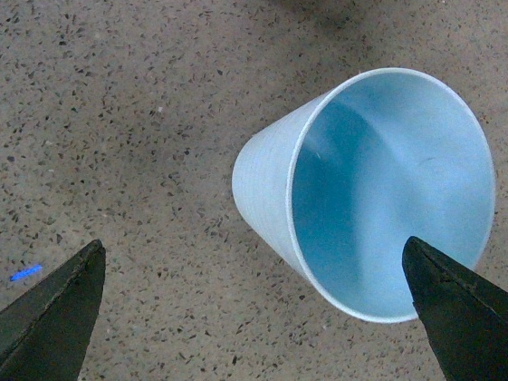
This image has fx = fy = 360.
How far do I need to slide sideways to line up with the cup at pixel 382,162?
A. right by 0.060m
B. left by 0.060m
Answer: A
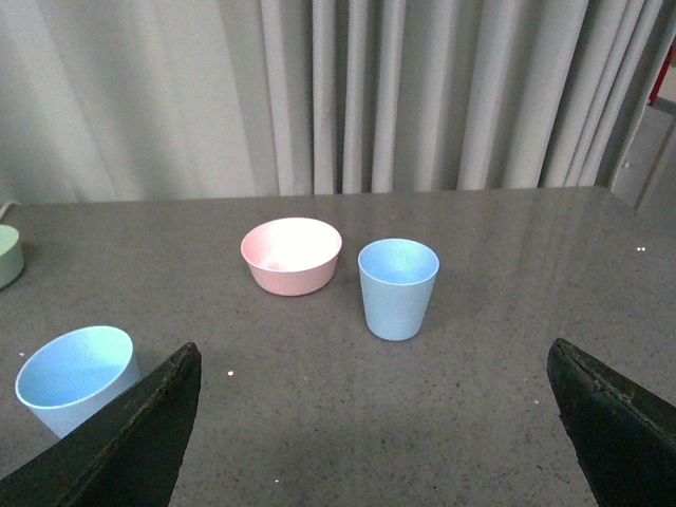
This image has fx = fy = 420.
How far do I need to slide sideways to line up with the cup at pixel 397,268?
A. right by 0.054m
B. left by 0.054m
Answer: A
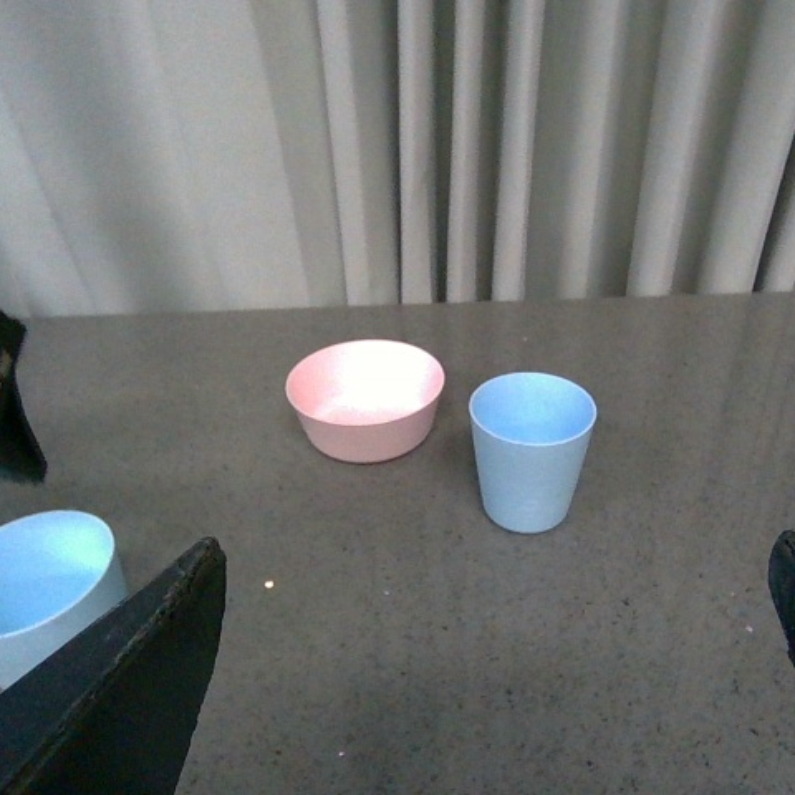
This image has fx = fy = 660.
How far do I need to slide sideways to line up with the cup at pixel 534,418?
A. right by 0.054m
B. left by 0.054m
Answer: A
